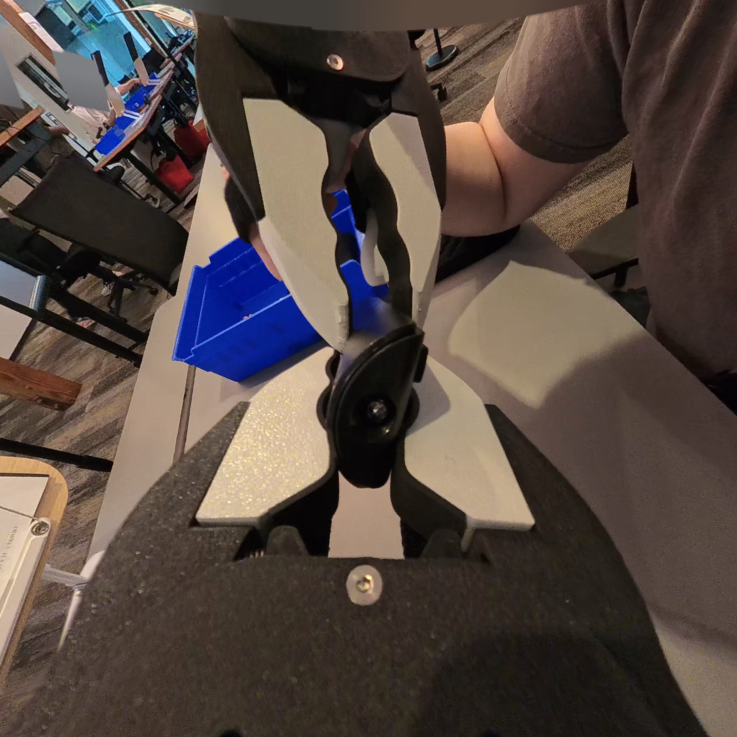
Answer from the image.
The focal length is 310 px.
How far is the point at [276, 362] from where the picture was taken? Reply in plain English.
The camera depth at the point at [276, 362] is 1.6ft.

Report the point-to-point distance between the grey tabletop at pixel [578, 399] and the black remote at pixel [372, 402]. Reply in plain English.
The actual distance between the grey tabletop at pixel [578, 399] and the black remote at pixel [372, 402] is close to 0.9ft.

How far does the grey tabletop at pixel [578, 399] lie from the point of view of this shot? Reply in plain English.
Seen from the camera, the grey tabletop at pixel [578, 399] lies at a depth of 0.9ft.

Is the black remote at pixel [372, 402] less than 0.4ft from the camera? Answer yes or no.
Yes

Let me know whether the point at [165, 144] is farther from the camera than 30ft. Answer yes or no.
No

The point at [491, 61] further away than the point at [23, 347]? Answer yes or no.
No

Which of the point at [86, 494] and the point at [109, 261] is at the front, depth-wise? Reply in plain English.
Between the point at [86, 494] and the point at [109, 261], the one that comes first in depth is the point at [86, 494].

What is the true 3D distance from the point at [276, 362] to the point at [86, 494]? Reply in plain English.
The point at [276, 362] and the point at [86, 494] sit about 7.1ft from each other.

